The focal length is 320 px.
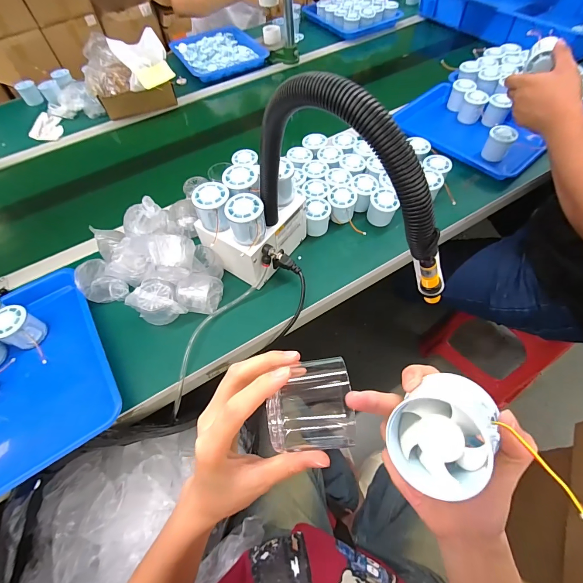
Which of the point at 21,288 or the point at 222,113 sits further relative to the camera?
the point at 222,113

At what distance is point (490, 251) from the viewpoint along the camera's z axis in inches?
31.77

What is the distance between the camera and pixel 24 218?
0.824 meters

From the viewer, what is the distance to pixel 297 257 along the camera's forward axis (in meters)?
0.635

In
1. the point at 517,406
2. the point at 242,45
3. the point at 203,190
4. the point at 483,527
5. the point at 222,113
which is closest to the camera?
the point at 483,527

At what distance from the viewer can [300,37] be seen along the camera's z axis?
1211 mm

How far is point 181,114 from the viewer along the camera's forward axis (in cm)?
106.8

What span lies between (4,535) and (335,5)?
5.515 ft

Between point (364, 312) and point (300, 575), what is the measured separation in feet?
3.411

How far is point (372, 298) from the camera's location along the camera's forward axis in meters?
1.329

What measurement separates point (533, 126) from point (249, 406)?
0.685 m

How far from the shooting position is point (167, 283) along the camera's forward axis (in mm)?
553

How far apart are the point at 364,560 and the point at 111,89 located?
1229 mm

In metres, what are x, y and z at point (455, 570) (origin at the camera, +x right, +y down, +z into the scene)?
(0.134, 0.227, 0.262)

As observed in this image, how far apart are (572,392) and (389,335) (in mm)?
623

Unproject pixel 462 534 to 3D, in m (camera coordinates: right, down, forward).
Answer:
(0.121, 0.173, 0.228)

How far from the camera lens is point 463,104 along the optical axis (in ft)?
2.743

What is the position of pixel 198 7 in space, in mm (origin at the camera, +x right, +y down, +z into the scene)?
(-349, -1069, 1208)

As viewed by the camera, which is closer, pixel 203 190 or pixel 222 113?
pixel 203 190

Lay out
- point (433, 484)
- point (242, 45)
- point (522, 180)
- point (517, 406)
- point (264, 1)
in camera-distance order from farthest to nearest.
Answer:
point (517, 406) > point (242, 45) > point (264, 1) > point (522, 180) > point (433, 484)

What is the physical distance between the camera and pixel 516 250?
30.85 inches

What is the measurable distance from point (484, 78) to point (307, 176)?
0.609 meters

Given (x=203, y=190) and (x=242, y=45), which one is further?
(x=242, y=45)
